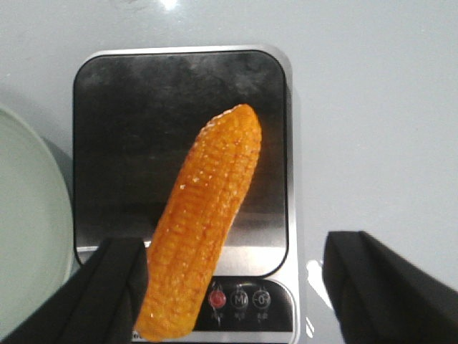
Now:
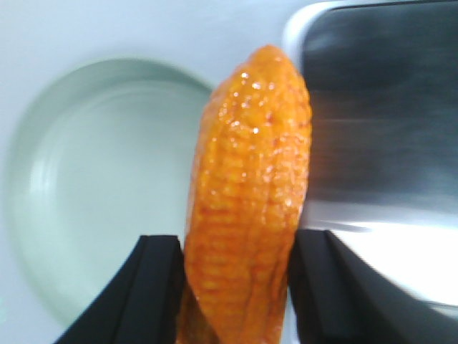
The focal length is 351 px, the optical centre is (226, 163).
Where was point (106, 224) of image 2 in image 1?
out of view
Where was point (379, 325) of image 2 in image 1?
on the gripper
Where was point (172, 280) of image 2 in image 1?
on the gripper
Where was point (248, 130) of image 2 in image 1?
moved
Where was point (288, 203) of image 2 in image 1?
moved
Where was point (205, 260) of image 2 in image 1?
moved
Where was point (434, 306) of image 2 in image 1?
hidden
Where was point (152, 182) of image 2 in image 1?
out of view
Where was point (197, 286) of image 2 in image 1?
moved
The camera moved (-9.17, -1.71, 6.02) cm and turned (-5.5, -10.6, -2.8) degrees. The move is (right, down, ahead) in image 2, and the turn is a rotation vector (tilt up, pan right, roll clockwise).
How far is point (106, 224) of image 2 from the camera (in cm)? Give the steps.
Match in image 1: out of view, so can't triangulate
Estimated depth ~ 24.8 cm
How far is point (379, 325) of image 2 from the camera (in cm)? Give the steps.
Match in image 1: it moves with the camera, so can't triangulate
Estimated depth ~ 7.3 cm
